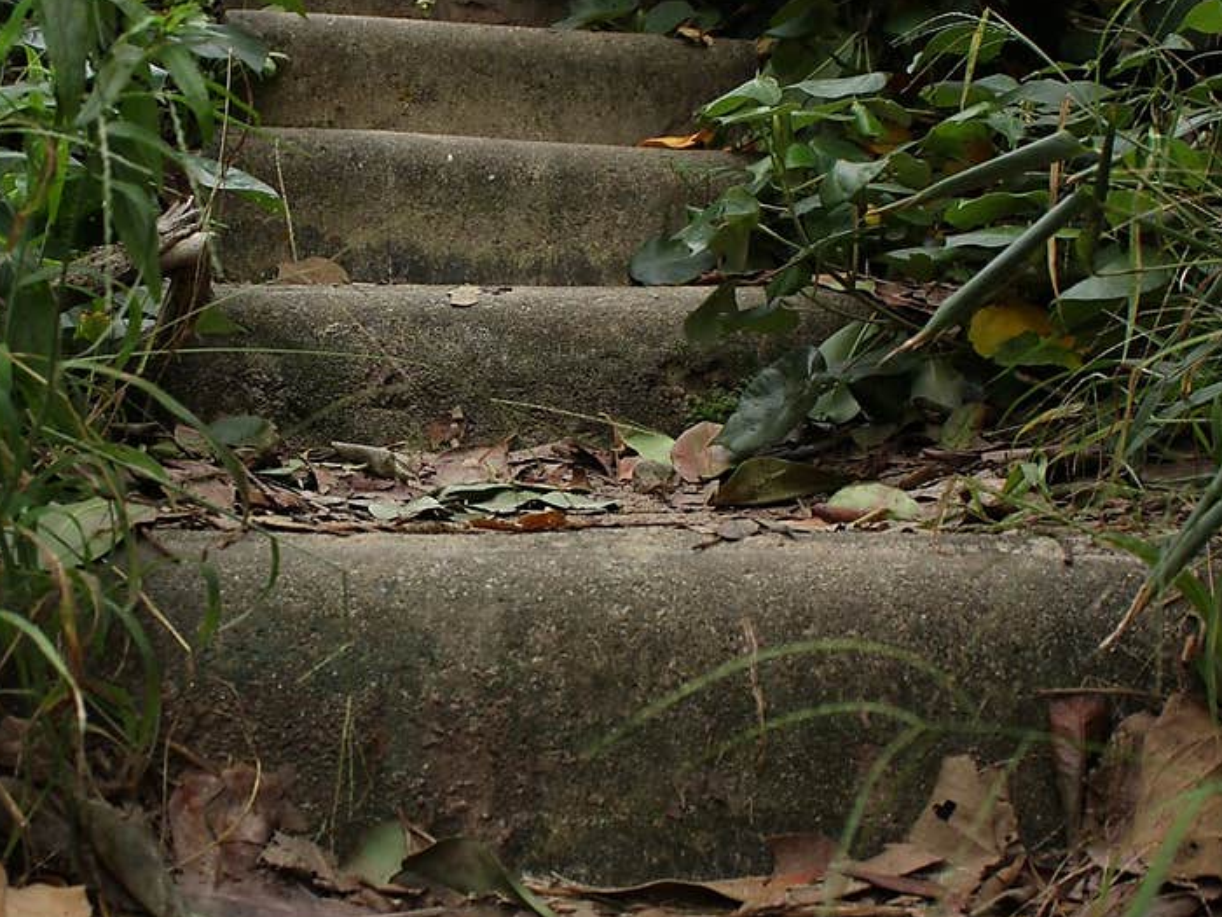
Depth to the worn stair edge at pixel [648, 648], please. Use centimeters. Maybe 117.6 centimetres.
